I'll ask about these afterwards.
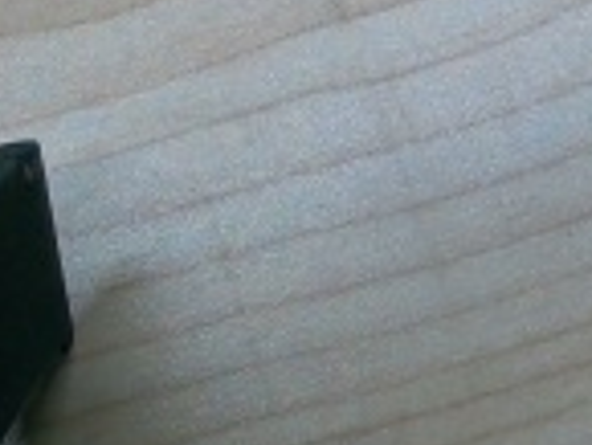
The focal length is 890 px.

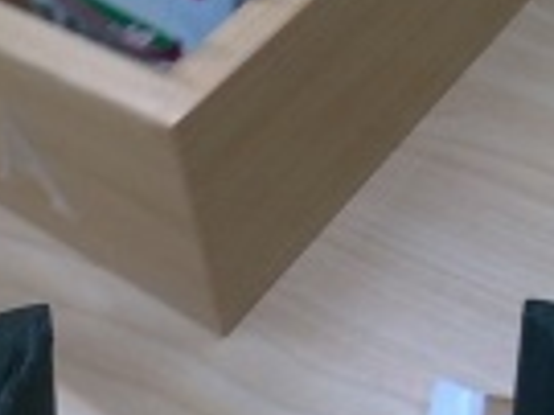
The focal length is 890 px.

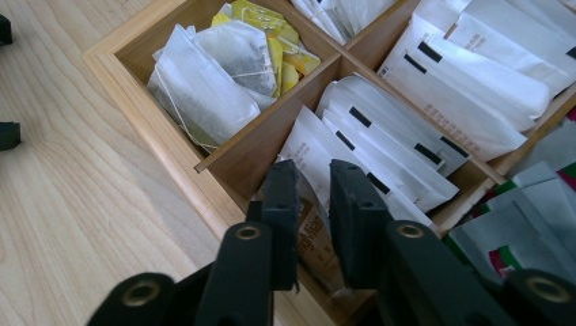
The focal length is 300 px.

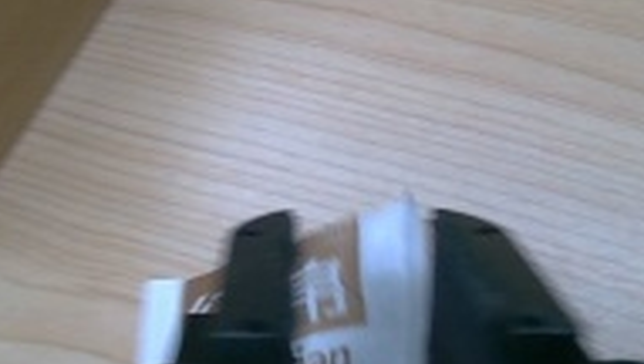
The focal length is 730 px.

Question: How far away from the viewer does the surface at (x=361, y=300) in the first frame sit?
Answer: 96 millimeters.

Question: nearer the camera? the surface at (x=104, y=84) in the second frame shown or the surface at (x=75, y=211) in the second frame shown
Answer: It's the surface at (x=104, y=84) in the second frame shown.

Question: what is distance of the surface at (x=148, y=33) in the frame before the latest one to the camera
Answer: That's 128 millimeters.

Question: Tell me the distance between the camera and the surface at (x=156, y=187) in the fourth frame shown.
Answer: I'd say 167 millimeters.

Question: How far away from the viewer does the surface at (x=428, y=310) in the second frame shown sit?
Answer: It's roughly 233 millimeters from the lens.

